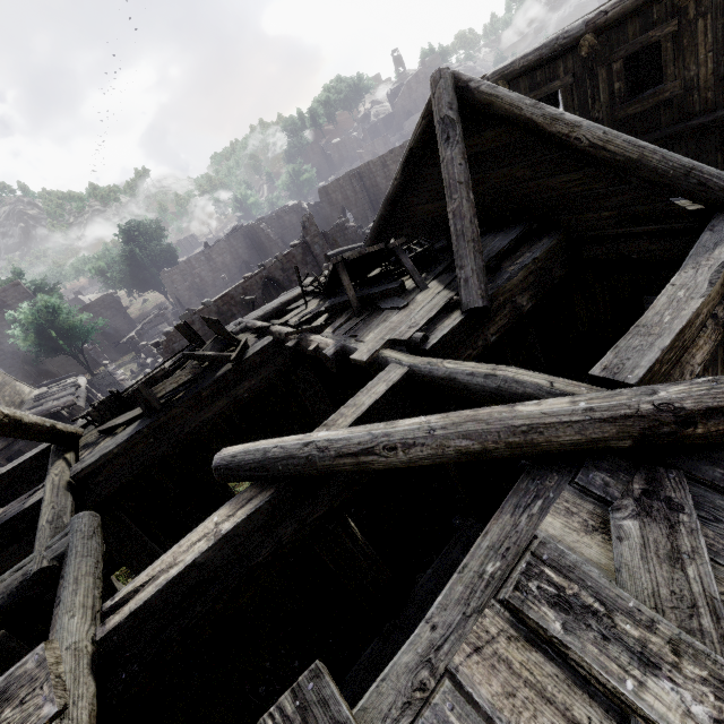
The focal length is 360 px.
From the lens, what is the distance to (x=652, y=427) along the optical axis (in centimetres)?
251

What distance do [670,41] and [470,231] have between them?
7116 millimetres

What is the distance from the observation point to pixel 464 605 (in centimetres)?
235

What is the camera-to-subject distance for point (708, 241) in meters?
4.71

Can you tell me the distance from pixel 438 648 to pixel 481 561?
60 centimetres

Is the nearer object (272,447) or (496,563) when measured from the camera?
(496,563)

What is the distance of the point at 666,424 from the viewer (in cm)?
248

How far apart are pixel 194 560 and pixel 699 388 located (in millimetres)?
4482

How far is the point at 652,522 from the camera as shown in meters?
2.32

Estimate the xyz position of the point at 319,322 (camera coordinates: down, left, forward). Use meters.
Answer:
(-0.82, 0.90, 7.64)

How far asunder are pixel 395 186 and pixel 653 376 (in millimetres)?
7382

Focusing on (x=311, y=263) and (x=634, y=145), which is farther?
(x=311, y=263)

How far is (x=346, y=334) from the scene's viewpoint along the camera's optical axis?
6551mm

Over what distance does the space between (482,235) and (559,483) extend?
6206 mm

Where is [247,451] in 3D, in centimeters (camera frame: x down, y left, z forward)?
(104, 132, 417)

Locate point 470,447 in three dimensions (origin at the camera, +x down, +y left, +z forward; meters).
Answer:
(0.72, -0.90, 3.03)

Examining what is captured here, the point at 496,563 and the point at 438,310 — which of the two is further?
the point at 438,310

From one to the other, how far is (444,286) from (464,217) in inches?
44.7

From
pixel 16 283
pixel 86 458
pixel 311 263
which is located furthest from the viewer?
pixel 16 283

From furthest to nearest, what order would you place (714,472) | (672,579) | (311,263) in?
(311,263)
(714,472)
(672,579)

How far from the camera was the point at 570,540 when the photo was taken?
7.91ft

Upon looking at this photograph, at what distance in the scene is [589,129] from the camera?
5.62 metres

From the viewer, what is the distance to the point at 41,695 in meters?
2.19
